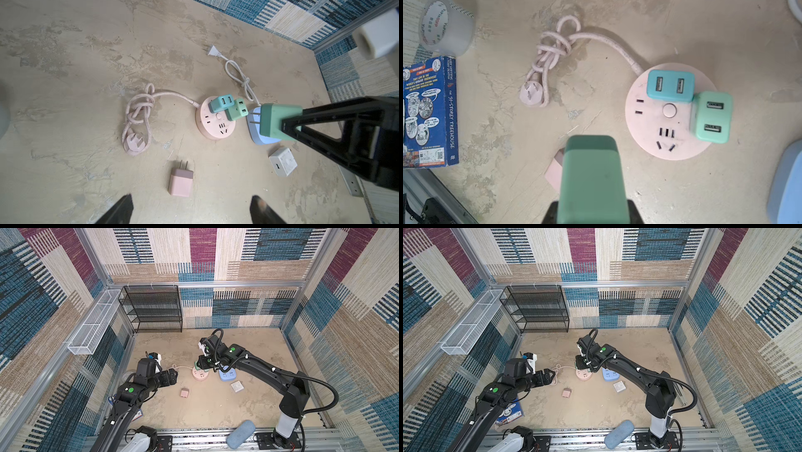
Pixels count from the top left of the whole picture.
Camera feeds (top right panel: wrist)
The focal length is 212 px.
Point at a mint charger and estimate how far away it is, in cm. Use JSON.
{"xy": [712, 117], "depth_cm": 17.6}
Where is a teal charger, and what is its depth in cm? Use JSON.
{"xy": [669, 85], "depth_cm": 19.0}
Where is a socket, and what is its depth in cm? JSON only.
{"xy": [651, 135], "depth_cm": 23.8}
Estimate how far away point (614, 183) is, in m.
0.083
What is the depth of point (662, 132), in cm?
23.4
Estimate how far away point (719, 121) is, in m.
0.174
